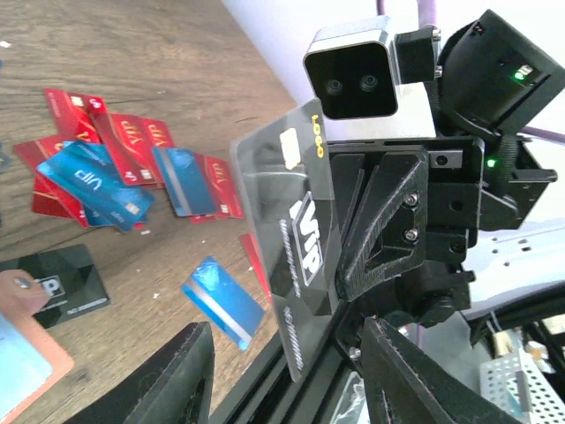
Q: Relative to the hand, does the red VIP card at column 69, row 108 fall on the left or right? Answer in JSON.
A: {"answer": "left"}
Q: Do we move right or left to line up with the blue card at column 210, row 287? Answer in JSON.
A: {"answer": "left"}
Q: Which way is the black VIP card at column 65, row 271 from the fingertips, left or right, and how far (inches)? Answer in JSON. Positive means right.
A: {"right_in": -6.4}
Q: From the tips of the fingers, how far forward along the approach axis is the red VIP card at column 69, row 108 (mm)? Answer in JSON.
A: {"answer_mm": 265}
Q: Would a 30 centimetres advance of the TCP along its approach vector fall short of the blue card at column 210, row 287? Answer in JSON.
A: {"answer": false}
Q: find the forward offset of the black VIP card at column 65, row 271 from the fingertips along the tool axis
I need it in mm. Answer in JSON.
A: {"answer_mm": 139}
